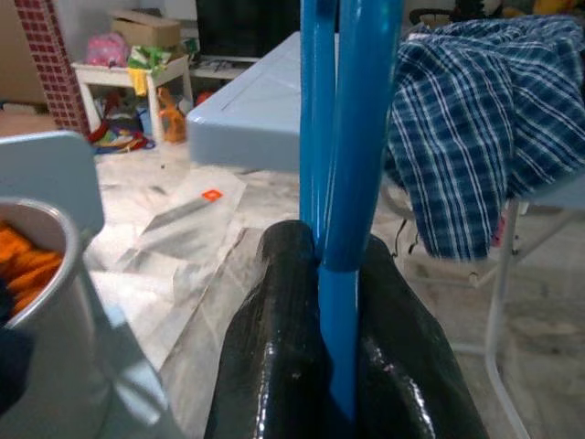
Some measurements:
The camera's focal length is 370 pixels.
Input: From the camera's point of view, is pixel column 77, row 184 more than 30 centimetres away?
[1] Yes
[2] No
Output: [1] Yes
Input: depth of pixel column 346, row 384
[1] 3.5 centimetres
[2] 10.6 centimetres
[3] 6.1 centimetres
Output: [3] 6.1 centimetres
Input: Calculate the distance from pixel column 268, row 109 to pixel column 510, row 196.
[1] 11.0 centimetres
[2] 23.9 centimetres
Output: [2] 23.9 centimetres
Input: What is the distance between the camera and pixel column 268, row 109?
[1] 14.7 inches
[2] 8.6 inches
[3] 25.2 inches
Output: [1] 14.7 inches
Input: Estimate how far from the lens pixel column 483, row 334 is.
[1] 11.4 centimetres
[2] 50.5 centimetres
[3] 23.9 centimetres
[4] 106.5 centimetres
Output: [4] 106.5 centimetres
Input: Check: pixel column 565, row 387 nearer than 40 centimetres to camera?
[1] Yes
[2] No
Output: [2] No
